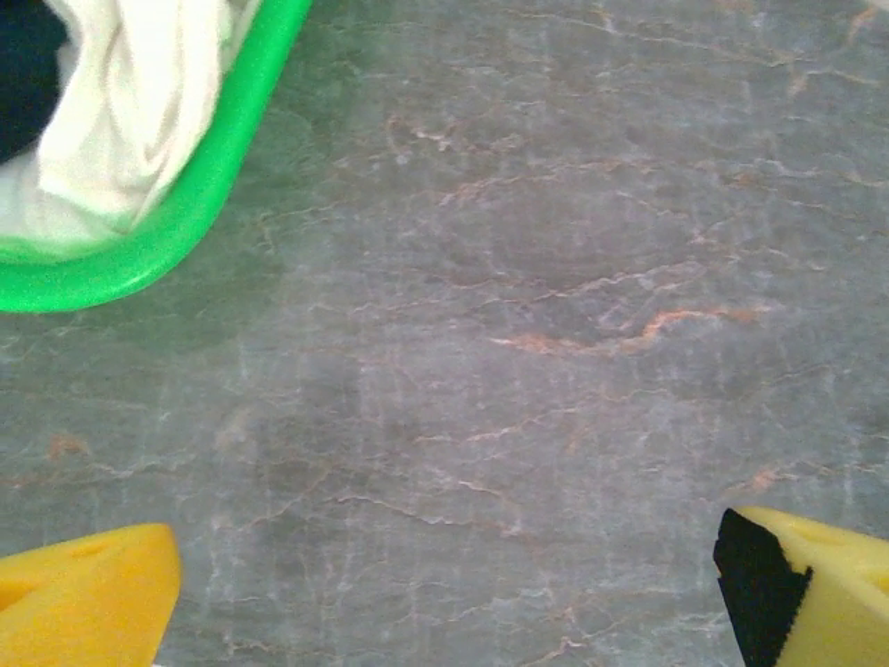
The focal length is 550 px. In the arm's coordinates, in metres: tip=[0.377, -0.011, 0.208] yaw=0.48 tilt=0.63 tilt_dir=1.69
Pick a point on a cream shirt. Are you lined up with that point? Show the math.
Cream shirt: at (127, 97)
Where the gripper would land, going straight down: (356, 450)
Offset right in the image ≈ -0.081 m
Offset up in the image ≈ 0.120 m
Image right, in the arm's axes = (cos(yaw), sin(yaw)) = (cos(0.48), sin(0.48)) = (0.887, 0.462)
Image up, in the arm's axes = (-sin(yaw), cos(yaw)) = (-0.462, 0.887)
Move = offset right * image right + offset up * image up = -0.081 * (0.887, 0.462) + 0.120 * (-0.462, 0.887) = (-0.127, 0.069) m
New position = tip + move = (0.377, -0.011) + (-0.127, 0.069) = (0.250, 0.058) m
Distance to move = sqrt((-0.127)^2 + 0.069^2) = 0.145 m
Lined up (within 0.02 m)? 0.145 >= 0.02, so no
